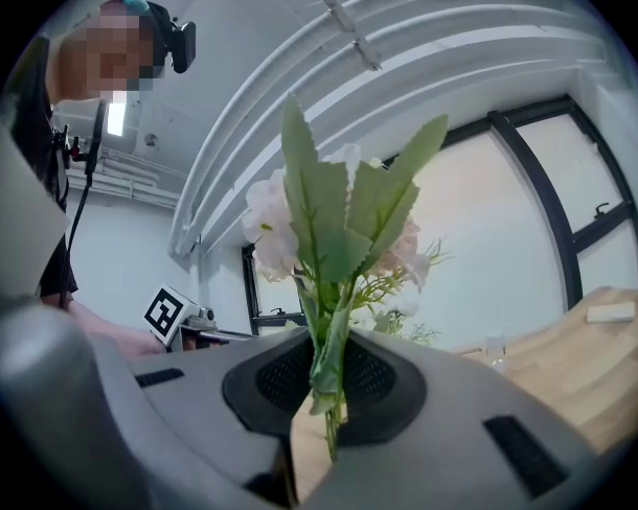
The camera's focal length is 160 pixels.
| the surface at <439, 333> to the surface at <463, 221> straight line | 26 inches |
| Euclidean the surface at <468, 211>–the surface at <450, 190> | 6 inches |
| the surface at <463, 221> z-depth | 26 inches |
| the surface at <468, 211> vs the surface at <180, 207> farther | The surface at <180, 207> |
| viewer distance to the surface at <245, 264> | 73 inches |
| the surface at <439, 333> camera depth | 28 inches |
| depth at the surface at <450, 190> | 28 inches |
